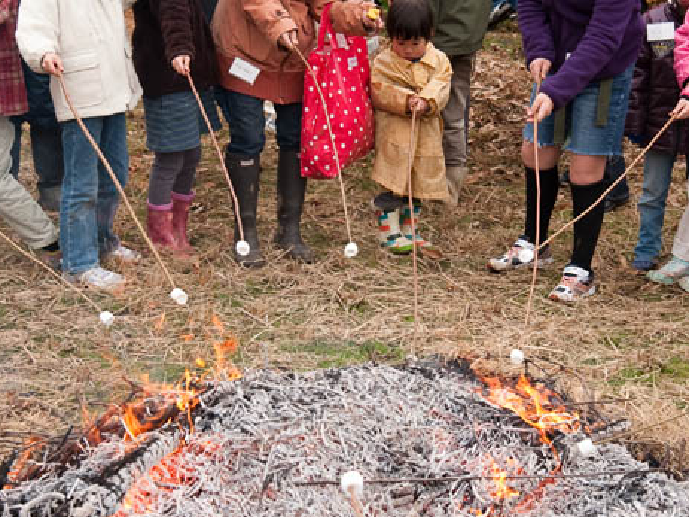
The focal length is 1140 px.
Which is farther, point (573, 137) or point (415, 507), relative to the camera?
point (573, 137)

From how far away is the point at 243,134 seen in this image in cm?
594

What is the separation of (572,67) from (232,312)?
6.52 feet

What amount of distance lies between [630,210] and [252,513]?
13.8ft

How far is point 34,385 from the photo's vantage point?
4482 millimetres

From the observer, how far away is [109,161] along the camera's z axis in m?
5.82

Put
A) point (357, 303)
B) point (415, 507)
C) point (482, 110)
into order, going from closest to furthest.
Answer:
point (415, 507), point (357, 303), point (482, 110)

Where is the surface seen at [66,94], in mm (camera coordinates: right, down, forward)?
(-1235, -728, 5084)

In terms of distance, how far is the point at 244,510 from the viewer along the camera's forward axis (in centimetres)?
351

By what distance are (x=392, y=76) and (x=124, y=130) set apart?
1401 mm

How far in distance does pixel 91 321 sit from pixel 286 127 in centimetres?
154

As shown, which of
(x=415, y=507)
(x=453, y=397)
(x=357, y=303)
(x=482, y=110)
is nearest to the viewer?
(x=415, y=507)

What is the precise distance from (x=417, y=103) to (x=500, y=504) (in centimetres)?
268

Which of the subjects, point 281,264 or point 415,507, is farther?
point 281,264

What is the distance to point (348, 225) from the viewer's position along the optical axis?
6.12m

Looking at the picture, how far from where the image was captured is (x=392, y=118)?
19.7 ft

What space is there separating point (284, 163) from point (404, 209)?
72 cm

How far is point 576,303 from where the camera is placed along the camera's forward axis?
5.58 meters

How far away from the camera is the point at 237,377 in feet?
14.1

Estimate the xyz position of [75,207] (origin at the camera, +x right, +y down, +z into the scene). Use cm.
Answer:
(-129, -24, 551)

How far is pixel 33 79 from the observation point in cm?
579

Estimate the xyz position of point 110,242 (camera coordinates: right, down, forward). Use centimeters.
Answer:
(-122, -9, 601)

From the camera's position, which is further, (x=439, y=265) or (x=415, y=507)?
(x=439, y=265)
